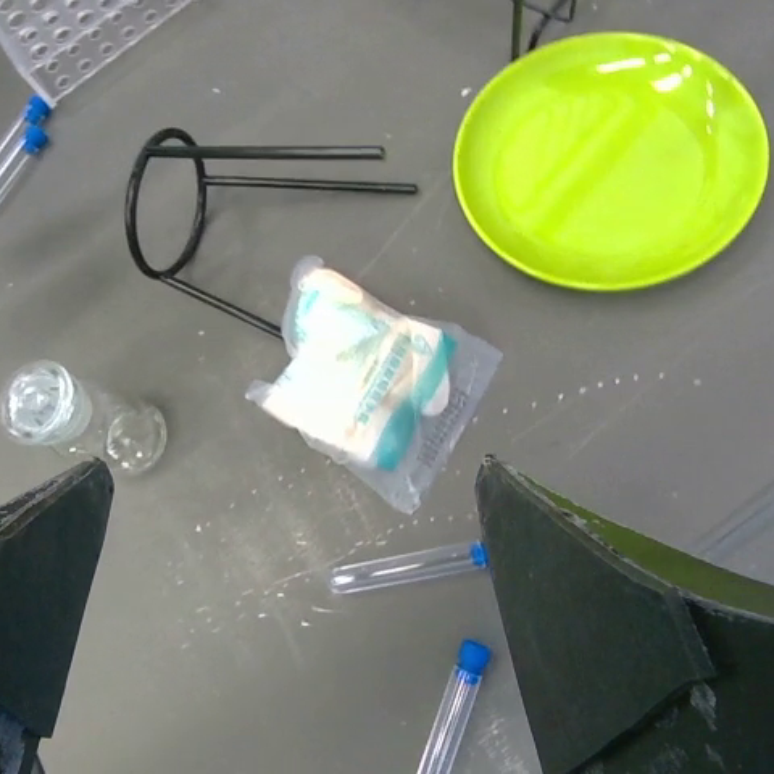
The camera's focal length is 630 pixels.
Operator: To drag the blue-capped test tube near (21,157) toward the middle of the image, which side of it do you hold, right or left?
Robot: Right
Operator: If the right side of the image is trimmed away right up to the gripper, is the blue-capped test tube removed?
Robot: No
